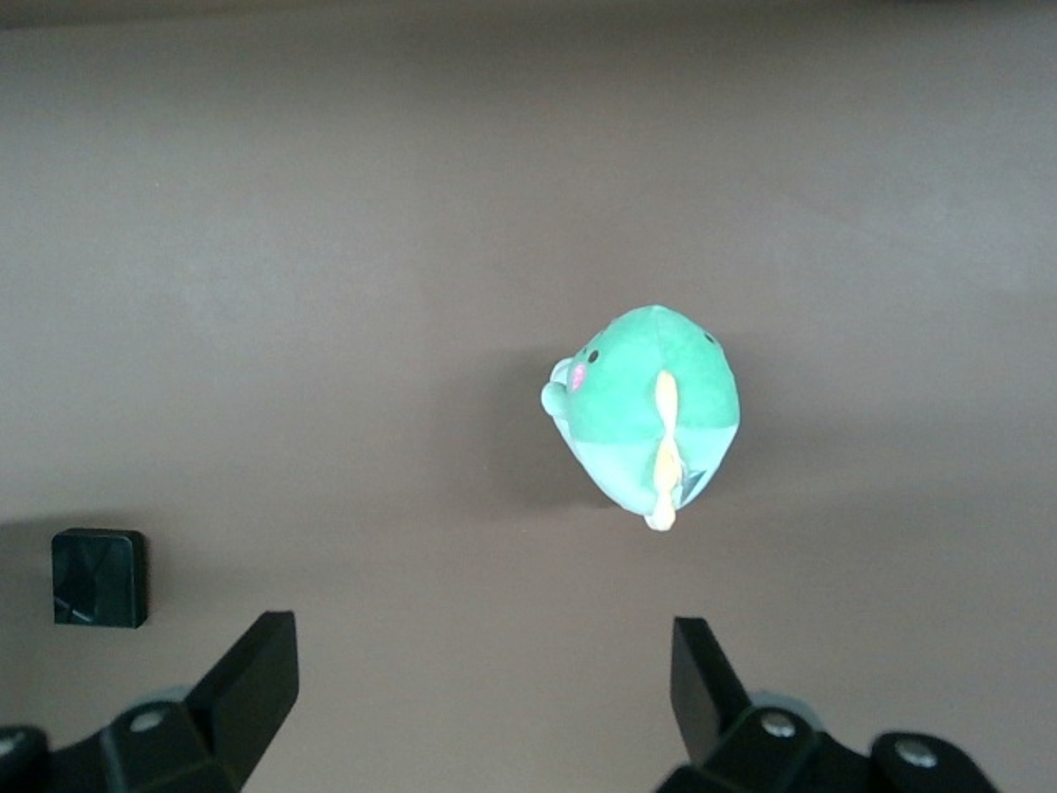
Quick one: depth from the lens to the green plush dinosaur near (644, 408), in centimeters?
35.8 centimeters
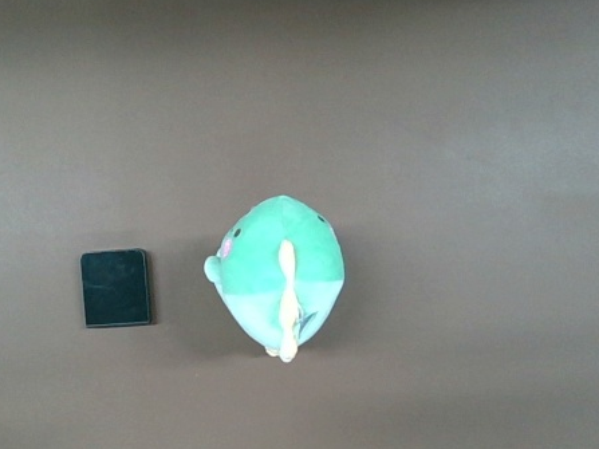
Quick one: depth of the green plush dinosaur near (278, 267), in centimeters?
40.1 centimeters
